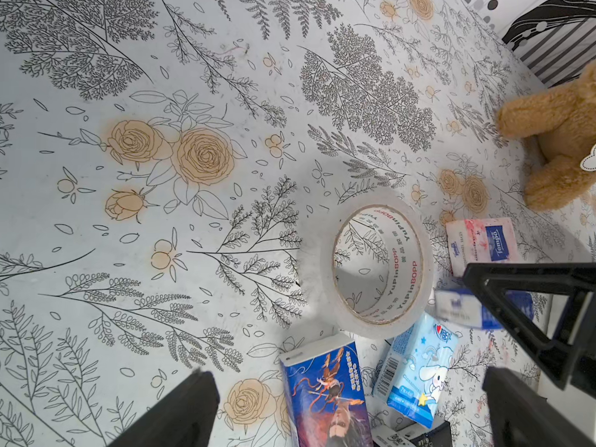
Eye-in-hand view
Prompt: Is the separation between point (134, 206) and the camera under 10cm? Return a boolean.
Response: false

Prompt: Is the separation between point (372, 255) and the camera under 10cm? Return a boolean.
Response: false

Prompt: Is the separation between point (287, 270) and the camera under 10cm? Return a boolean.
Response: false

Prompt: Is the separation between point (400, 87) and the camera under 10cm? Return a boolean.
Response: false

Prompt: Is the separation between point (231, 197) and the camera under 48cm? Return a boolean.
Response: true

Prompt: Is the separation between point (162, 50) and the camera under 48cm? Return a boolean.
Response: true

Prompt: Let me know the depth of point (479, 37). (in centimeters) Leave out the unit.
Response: 34.8

